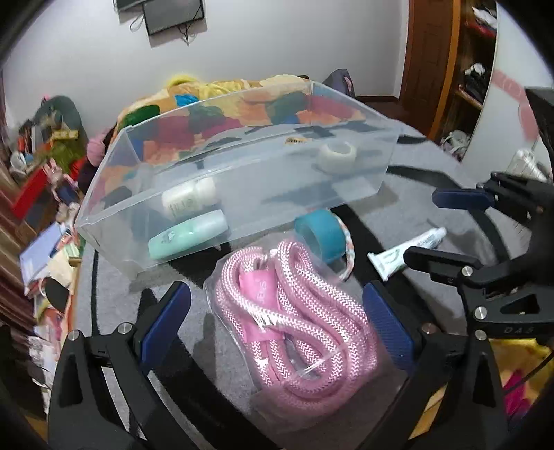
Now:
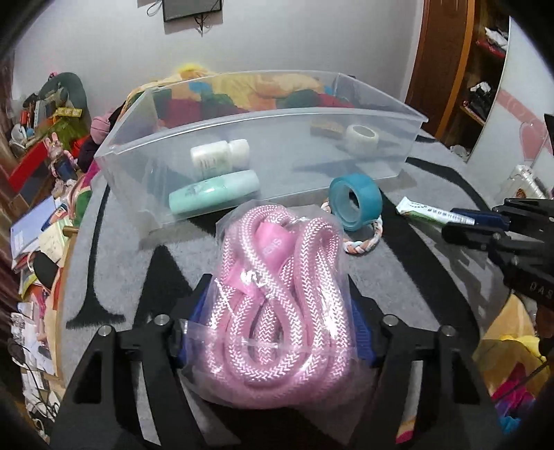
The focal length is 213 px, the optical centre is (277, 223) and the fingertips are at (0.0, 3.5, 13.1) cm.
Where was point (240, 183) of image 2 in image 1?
[208, 227]
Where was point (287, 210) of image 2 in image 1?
[255, 250]
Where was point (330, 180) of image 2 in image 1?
[295, 215]
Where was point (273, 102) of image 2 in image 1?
[262, 108]
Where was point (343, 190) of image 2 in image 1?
[304, 229]
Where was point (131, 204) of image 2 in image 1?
[115, 256]
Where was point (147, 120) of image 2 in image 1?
[126, 164]
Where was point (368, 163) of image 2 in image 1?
[345, 181]
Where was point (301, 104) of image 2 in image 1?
[285, 112]
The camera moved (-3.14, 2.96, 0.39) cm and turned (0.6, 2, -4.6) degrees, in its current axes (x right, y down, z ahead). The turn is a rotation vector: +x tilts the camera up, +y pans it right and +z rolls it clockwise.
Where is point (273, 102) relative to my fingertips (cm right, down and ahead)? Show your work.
In image 1: (262, 108)
Lens distortion: too large to triangulate
Depth: about 24.7 cm
Right of the camera: about -0.4 cm
Down from the camera: about -15.8 cm
From the fingertips = (right, down, depth) - fingertips = (-0.4, -15.8, 24.7) - (0.0, 3.5, 13.1) = (-0.4, -19.3, 11.6) cm
Is that point where the fingertips would close? no
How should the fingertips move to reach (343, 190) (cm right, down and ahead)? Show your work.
In image 1: (304, 229)
Lens distortion: small
Corrected for the turn = (304, 229) rotated by (-0.6, -2, 4.6) degrees = (296, 233)
Disparity in x = 296 - 343 = -47 px
Pixels from centre = 296 - 277 = 19 px
Depth = (focal length * move right - pixels from centre * move ahead) / disparity = (213 * (-3.14) - 19 * 0.39) / (-47) = (-668.82 - 7.41) / (-47) = -676.23 / (-47) = 14.4 cm
Right of the camera: about 4.7 cm
Down from the camera: about -2.3 cm
From the fingertips = (right, down, depth) - fingertips = (4.7, -2.3, 14.4) - (0.0, 3.5, 13.1) = (4.7, -5.8, 1.3) cm
Is that point where the fingertips would close? no
